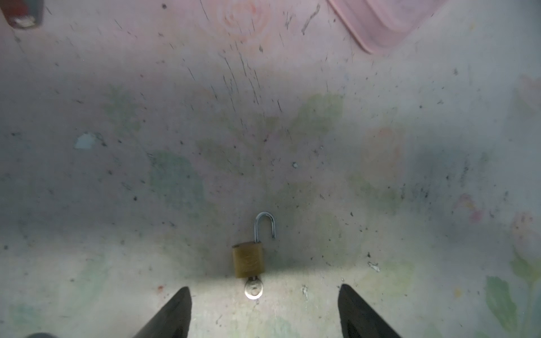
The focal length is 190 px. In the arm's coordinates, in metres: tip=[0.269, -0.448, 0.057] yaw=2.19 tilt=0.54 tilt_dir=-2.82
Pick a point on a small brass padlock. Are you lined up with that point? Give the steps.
Small brass padlock: at (248, 264)
Spot straight below the gripper: (252, 266)
Offset right in the picture ≈ -0.002 m
Offset up in the picture ≈ 0.002 m
Picture right, in the arm's axes = (cos(yaw), sin(yaw)) = (cos(2.19), sin(2.19)) = (-0.580, 0.814)
Picture up, in the arm's axes = (-sin(yaw), cos(yaw)) = (-0.814, -0.580)
Move = offset right × picture right + offset up × picture up = -0.002 × (-0.580, 0.814) + 0.002 × (-0.814, -0.580) = (0.000, -0.003) m
New position = tip + move = (0.269, -0.448) + (0.000, -0.003) = (0.269, -0.451) m
Distance to move = √(0.000² + (-0.003)²) = 0.003 m
Lined up (within 0.02 m)? 0.003 < 0.02, so yes
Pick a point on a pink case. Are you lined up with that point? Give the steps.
Pink case: at (380, 21)
Spot straight below the gripper: (252, 266)
Offset right in the picture ≈ 0.088 m
Offset up in the picture ≈ 0.160 m
Picture right, in the arm's axes = (cos(yaw), sin(yaw)) = (cos(2.19), sin(2.19)) = (-0.580, 0.814)
Picture up, in the arm's axes = (-sin(yaw), cos(yaw)) = (-0.814, -0.580)
Move = offset right × picture right + offset up × picture up = 0.088 × (-0.580, 0.814) + 0.160 × (-0.814, -0.580) = (-0.181, -0.021) m
New position = tip + move = (0.269, -0.448) + (-0.181, -0.021) = (0.088, -0.469) m
Distance to move = √((-0.181)² + (-0.021)²) = 0.182 m
Lined up (within 0.02 m)? 0.182 ≥ 0.02, so no
